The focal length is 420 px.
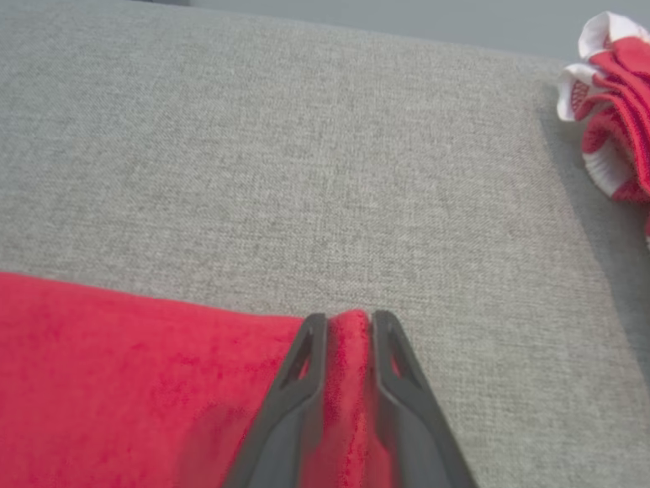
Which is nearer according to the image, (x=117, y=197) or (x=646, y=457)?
(x=646, y=457)

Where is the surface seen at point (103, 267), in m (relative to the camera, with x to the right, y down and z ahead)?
(-0.061, 0.007, 0.117)

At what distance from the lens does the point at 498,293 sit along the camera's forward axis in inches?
4.81

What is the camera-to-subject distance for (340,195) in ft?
0.451

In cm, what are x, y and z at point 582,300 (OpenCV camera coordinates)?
(7.9, 1.7, 12.3)

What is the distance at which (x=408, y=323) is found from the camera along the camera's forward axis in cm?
11.4

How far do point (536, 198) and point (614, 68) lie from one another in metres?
0.048

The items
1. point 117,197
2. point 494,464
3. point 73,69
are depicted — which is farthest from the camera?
point 73,69

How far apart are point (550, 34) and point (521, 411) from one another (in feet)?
1.651

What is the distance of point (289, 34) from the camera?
0.615 ft

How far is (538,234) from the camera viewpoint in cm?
13.6

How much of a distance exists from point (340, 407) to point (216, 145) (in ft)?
0.317

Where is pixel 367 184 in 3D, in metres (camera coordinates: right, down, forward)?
(0.014, -0.020, 0.141)

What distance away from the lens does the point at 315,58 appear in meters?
0.178

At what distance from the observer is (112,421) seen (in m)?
0.092

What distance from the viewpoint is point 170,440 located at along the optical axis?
90mm

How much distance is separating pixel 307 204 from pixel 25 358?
8.5 cm

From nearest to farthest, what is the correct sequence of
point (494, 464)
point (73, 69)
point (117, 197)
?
point (494, 464) → point (117, 197) → point (73, 69)

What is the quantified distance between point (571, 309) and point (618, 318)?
1.5cm

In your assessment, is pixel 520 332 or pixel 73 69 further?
pixel 73 69

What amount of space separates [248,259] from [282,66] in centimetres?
9.0

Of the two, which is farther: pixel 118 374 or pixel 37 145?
pixel 37 145

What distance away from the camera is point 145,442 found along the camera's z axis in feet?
0.295
